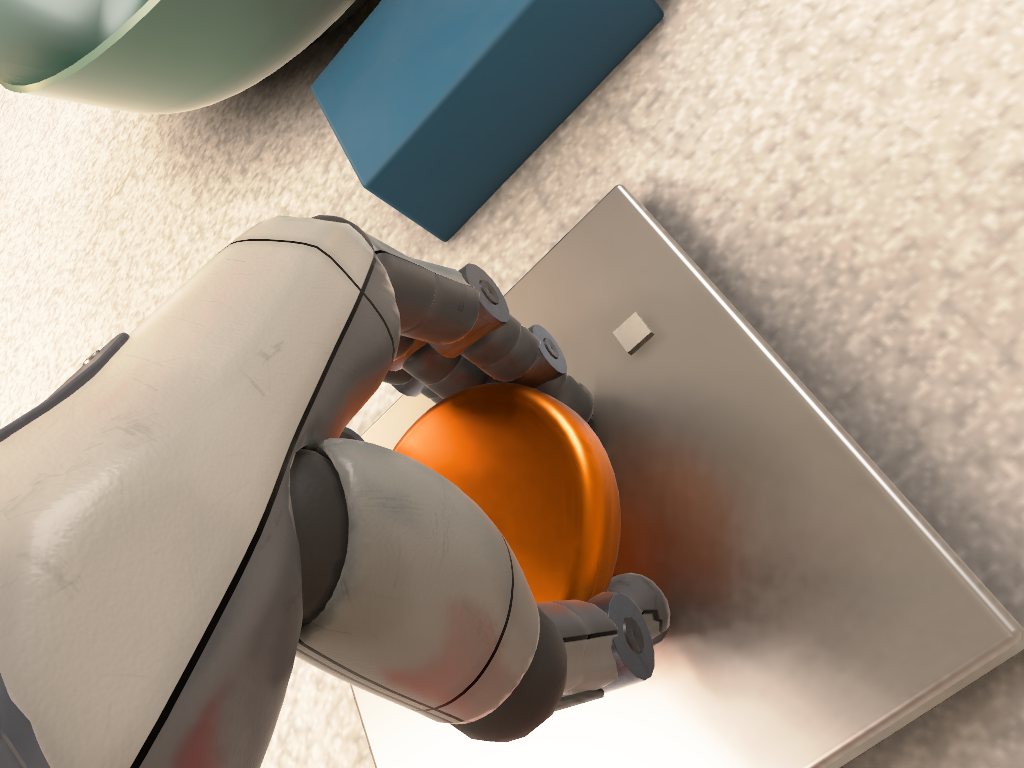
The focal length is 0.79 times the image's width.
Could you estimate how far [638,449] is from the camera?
0.660 ft

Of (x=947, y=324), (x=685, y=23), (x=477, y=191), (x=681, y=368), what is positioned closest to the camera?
(x=947, y=324)

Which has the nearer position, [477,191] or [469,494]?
[469,494]

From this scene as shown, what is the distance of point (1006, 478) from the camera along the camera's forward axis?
164 mm

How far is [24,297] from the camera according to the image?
20.68 inches

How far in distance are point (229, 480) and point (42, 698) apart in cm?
2.7

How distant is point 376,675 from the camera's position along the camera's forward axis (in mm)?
105

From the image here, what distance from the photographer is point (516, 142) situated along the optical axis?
272mm

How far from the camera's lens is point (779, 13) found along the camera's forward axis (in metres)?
0.236

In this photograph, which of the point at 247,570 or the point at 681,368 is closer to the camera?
the point at 247,570

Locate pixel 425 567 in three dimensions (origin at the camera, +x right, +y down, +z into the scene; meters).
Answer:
(-0.011, 0.023, 0.101)

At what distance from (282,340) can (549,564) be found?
0.084m

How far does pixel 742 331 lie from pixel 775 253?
3.1 cm

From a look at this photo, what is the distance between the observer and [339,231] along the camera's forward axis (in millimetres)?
133

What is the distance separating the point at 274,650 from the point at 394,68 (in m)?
0.229

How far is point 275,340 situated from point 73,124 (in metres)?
0.576

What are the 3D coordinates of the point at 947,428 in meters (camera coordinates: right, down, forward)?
(0.093, 0.010, 0.174)

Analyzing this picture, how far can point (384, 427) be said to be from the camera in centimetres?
25.9

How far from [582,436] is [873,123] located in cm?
11.3

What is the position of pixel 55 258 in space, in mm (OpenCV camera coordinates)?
(-288, -79, 515)

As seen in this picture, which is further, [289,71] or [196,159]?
[196,159]

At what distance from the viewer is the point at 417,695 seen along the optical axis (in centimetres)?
11.0

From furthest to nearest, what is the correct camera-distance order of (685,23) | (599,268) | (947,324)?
(685,23)
(599,268)
(947,324)
